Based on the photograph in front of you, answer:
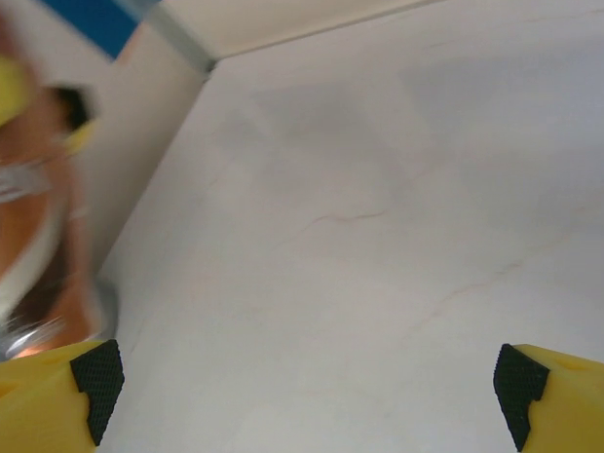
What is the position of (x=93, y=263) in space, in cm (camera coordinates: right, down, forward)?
(-37.5, 6.6, 68.3)

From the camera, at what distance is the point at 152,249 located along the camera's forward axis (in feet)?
1.849

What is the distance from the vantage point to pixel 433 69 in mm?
400

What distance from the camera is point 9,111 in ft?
0.410

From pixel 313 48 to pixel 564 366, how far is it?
56.3cm

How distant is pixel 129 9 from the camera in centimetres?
69.0

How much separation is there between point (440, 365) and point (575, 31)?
302mm

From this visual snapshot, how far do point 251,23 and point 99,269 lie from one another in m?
0.488

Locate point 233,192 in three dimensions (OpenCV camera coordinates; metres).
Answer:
(-0.091, -0.045, 0.508)

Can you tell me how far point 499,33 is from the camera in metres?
0.370

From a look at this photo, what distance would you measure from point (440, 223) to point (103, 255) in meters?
0.619

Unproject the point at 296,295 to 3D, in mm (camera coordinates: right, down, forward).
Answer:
(-5, 66, 368)

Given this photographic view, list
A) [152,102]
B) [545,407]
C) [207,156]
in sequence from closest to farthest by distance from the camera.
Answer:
[545,407]
[207,156]
[152,102]

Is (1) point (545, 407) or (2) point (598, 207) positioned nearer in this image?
(1) point (545, 407)

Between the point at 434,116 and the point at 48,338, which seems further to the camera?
the point at 434,116

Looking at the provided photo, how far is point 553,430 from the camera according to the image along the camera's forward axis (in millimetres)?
74

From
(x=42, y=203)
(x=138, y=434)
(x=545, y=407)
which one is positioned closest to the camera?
(x=545, y=407)

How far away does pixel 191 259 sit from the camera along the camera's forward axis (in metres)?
0.495

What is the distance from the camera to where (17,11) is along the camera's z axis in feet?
1.894

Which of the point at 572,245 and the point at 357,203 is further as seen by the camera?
the point at 357,203

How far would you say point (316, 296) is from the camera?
1.162 ft

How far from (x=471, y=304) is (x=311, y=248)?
161 millimetres

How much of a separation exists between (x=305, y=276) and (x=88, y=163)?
0.512m
